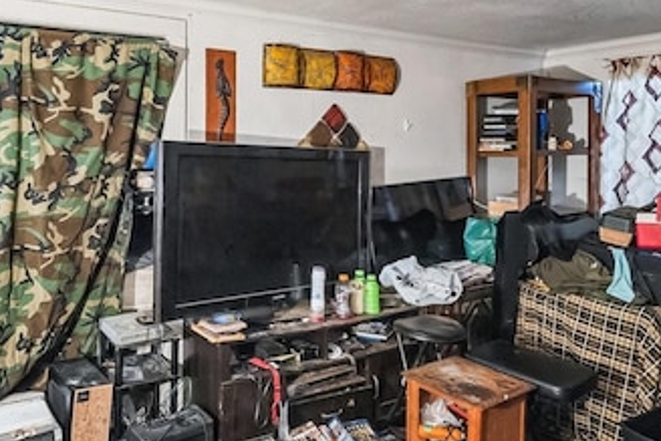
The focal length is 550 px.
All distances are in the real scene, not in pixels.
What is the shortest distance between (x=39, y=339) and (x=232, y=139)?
53.4 inches

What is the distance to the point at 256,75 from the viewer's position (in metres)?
2.93

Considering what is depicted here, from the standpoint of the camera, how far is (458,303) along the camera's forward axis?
323cm

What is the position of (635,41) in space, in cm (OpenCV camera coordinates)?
(198, -124, 401)

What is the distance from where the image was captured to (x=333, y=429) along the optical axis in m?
2.59

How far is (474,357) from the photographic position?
9.16 ft

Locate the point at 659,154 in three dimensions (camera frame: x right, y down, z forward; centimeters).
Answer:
(203, -47, 395)

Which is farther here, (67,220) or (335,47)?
(335,47)

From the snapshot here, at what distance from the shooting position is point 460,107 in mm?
4066

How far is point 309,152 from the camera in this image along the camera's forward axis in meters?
2.82

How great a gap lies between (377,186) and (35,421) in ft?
7.42

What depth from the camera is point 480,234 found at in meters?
3.75

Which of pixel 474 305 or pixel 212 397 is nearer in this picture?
pixel 212 397

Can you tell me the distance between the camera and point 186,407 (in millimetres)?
2539

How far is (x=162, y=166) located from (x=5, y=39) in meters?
0.87

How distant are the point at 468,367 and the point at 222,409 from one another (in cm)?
108

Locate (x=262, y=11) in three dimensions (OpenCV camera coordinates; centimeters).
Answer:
(-37, -115, 284)

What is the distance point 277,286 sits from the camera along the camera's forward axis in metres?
2.75

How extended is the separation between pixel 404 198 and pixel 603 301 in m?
1.12

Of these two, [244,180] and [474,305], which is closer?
[244,180]

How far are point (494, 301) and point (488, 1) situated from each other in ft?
5.43
